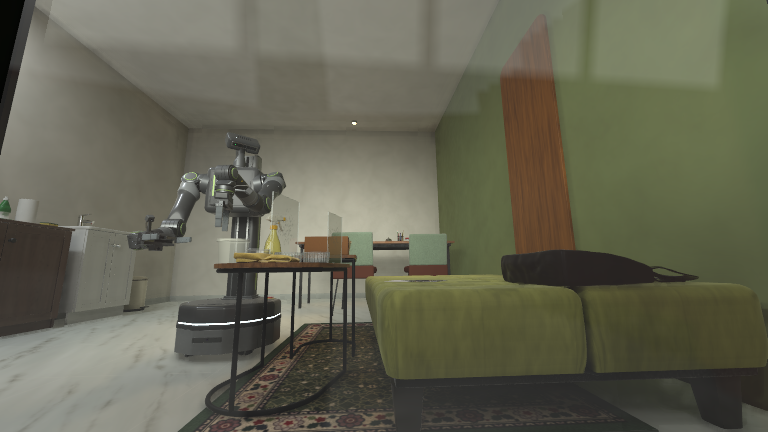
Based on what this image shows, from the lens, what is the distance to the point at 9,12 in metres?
0.353

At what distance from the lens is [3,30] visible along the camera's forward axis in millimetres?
347
